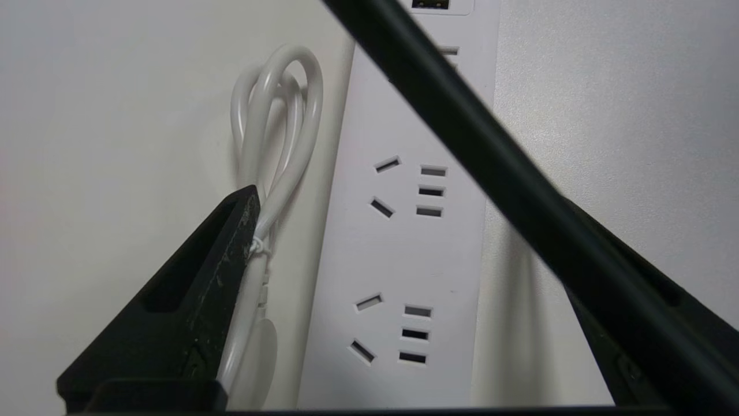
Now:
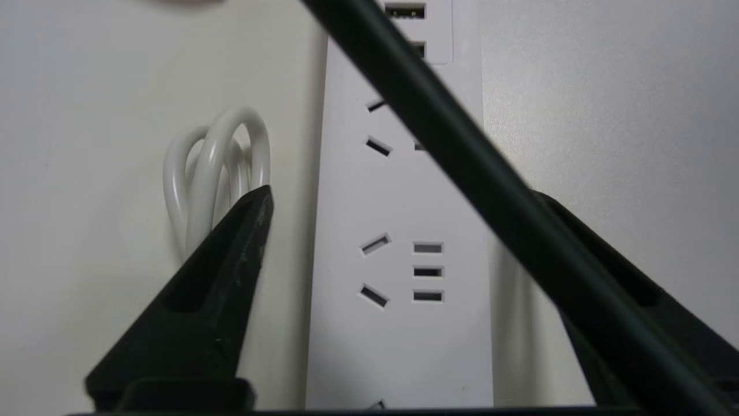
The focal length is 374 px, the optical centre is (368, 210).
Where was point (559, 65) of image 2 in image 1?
[581, 24]
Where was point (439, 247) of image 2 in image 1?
[443, 172]
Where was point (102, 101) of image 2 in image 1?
[164, 49]
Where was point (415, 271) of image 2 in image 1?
[421, 192]
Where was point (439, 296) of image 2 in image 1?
[440, 213]
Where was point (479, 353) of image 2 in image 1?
[472, 264]
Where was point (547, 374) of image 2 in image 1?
[541, 307]
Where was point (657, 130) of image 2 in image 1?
[675, 88]
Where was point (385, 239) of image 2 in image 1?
[397, 163]
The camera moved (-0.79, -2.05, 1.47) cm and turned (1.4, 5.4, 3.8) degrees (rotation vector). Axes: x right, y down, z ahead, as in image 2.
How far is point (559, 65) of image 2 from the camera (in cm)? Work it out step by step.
Match in image 1: (581, 24)
Lens distortion: small
Without the rotation = (581, 24) rotated by (-1.4, -5.4, -3.8) degrees = (523, 32)
Parallax in x = 523 − 559 = -36 px
Pixels from centre = 523 − 368 = 155 px
Depth = (focal length × move right − pixels from centre × move ahead) ÷ parallax = (374 × (-0.79) − 155 × 1.47) ÷ (-36) = (-295.46 − 227.85) ÷ (-36) = -523.31 ÷ (-36) = 14.5 cm
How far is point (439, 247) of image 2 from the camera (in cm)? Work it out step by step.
Match in image 1: (443, 172)
Lens distortion: small
Without the rotation = (443, 172) rotated by (-1.4, -5.4, -3.8) degrees = (404, 178)
Parallax in y = 178 − 247 = -69 px
Pixels from centre = 178 − 210 = -32 px
Depth = (focal length × move down − pixels from centre × move ahead) ÷ parallax = (374 × (-2.05) − (-32) × 1.47) ÷ (-69) = (-766.7 − (-47.04)) ÷ (-69) = -719.66 ÷ (-69) = 10.4 cm
